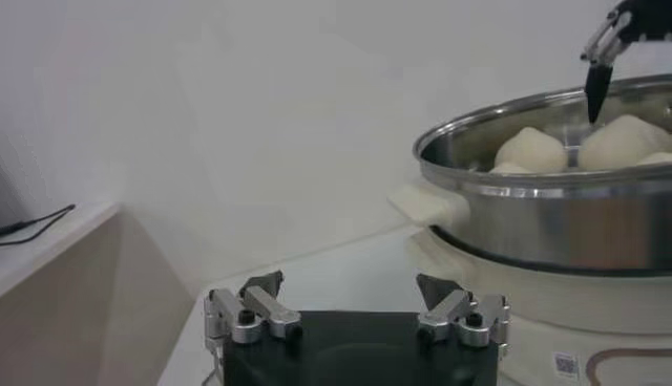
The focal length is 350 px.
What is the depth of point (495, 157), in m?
0.421
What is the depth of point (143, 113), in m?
0.568
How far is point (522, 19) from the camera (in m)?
0.579
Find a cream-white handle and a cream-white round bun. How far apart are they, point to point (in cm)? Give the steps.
Cream-white handle: at (433, 206), depth ≈ 28.8 cm
Cream-white round bun: at (532, 150), depth ≈ 37.4 cm
Offset across the image ≈ 14.5 cm
Depth offset = 37.4 - 28.8 = 8.6 cm
Straight-line distance = √(offset across the image² + depth offset²) = √(14.5² + 8.6²) = 16.9 cm
